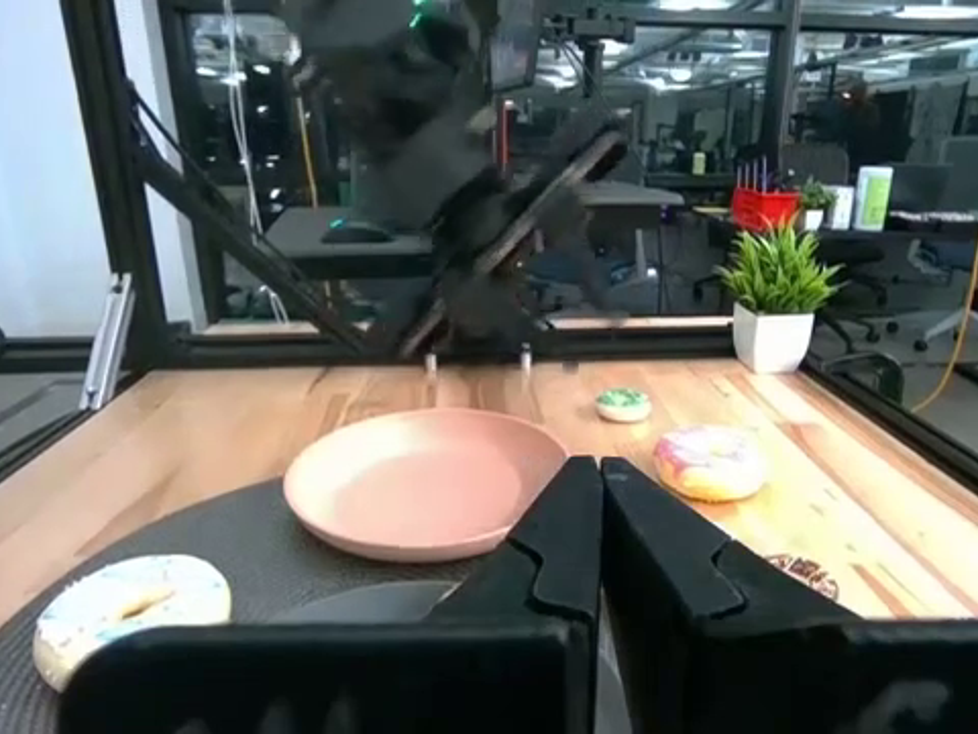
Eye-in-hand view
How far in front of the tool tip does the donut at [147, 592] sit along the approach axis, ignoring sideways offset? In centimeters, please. 17.6 cm forward.
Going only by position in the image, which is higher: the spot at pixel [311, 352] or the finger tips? In the image, the spot at pixel [311, 352] appears higher than the finger tips.
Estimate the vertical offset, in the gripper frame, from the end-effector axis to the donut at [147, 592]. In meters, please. Move 0.167 m down.
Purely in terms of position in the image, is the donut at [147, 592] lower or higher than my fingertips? In the image, the donut at [147, 592] appears lower than the fingertips.
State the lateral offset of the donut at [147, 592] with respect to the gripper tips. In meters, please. 0.209 m left, approximately.
